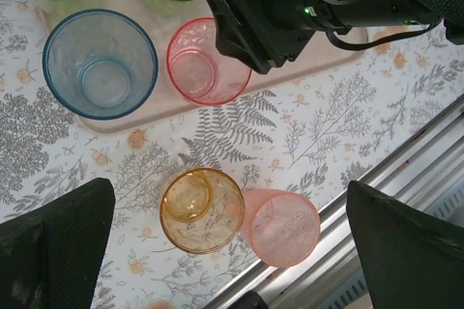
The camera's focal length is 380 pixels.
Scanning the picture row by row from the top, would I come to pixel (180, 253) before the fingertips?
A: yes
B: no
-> B: no
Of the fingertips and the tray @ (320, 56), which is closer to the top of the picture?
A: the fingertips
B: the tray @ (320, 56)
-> B: the tray @ (320, 56)
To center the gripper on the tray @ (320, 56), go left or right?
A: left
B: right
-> B: right
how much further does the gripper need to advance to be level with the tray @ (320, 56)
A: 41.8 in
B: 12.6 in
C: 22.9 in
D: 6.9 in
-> B: 12.6 in
